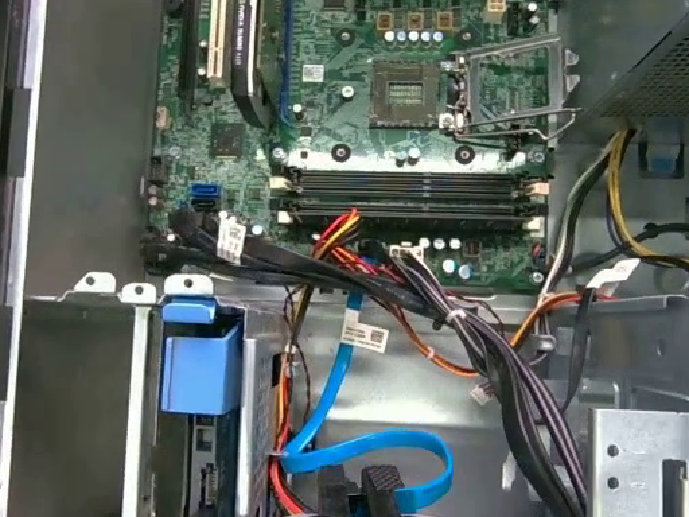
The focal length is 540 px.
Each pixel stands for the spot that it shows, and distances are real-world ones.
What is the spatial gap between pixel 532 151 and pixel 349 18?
0.14 metres

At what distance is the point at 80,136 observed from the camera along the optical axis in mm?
241

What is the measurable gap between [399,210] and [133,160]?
0.515 ft

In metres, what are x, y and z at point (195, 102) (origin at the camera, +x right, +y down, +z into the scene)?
(-0.095, -0.098, 0.340)

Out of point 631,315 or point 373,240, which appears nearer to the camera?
point 631,315

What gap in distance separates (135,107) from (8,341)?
17.8 centimetres

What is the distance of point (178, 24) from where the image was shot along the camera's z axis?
347 mm

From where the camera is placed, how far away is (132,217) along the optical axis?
30.6 centimetres

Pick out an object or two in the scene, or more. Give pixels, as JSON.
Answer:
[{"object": "flat blue disk wire", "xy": [435, 444]}]

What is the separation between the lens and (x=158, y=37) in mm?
347

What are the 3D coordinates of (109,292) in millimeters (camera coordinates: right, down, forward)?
(-83, 12, 184)

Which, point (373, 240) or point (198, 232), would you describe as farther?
point (373, 240)

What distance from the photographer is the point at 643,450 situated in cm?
16.8

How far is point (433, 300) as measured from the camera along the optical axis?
0.26 metres

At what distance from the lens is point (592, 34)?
29.0 centimetres

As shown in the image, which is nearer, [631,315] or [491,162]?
[631,315]

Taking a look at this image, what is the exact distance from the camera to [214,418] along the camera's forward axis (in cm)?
18.2

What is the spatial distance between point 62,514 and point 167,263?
0.15 m
